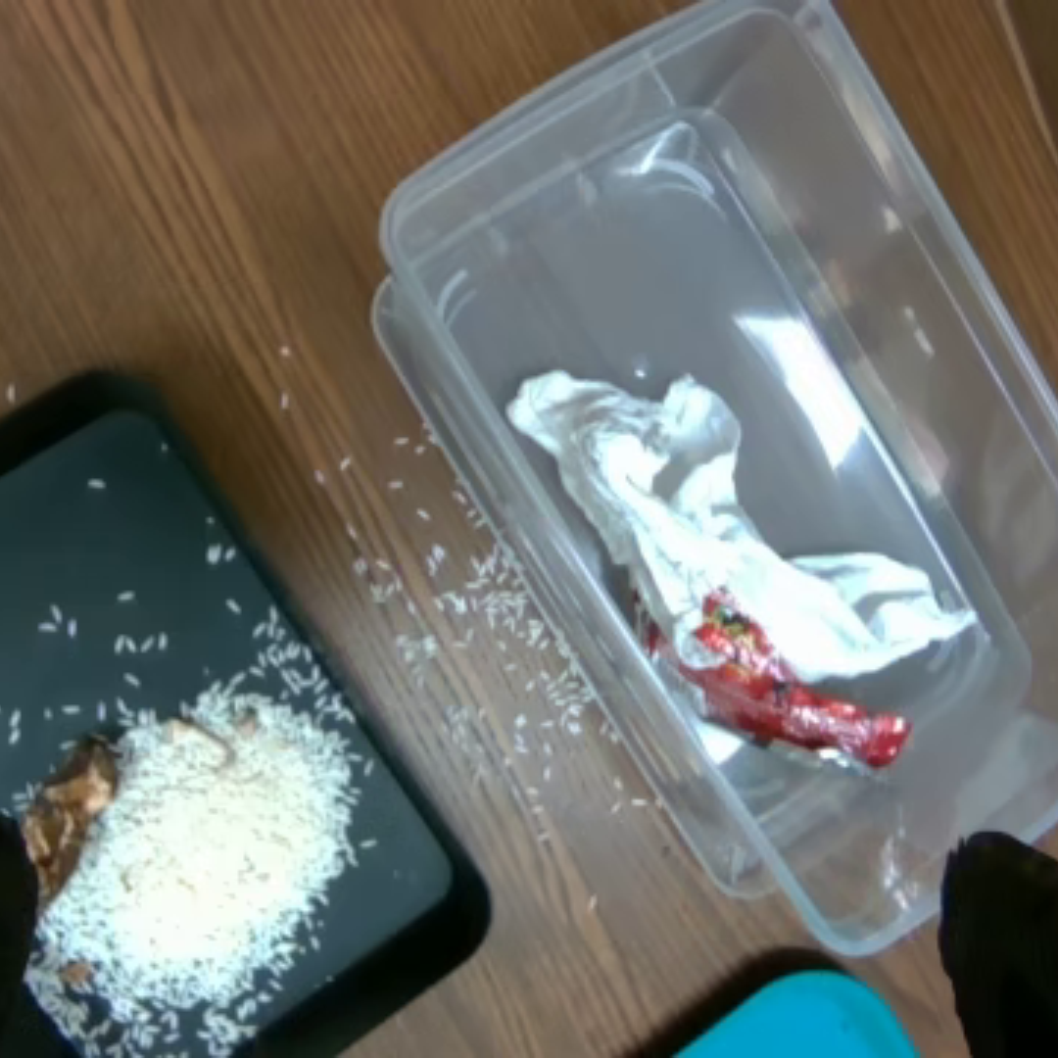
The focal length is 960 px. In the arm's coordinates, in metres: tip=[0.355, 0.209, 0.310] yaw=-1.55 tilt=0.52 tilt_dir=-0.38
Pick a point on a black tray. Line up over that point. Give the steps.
Black tray: at (63, 515)
Spot straight below the gripper: (331, 624)
Offset right in the picture ~ -0.107 m
Offset up in the picture ~ 0.044 m
Picture right, in the arm's axes = (cos(yaw), sin(yaw)) = (cos(-1.55), sin(-1.55)) = (0.021, -1.000)
Picture up, in the arm's axes = (-sin(yaw), cos(yaw)) = (1.000, 0.021)
Move = offset right * picture right + offset up * picture up = -0.107 * (0.021, -1.000) + 0.044 * (1.000, 0.021) = (0.042, 0.108) m
Target = tip + move = (0.355, 0.209) + (0.042, 0.108) = (0.397, 0.317) m
Distance to move = sqrt(0.042**2 + 0.108**2) = 0.116 m
Lined up before the move (within 0.02 m)? 0.116 >= 0.02, so no
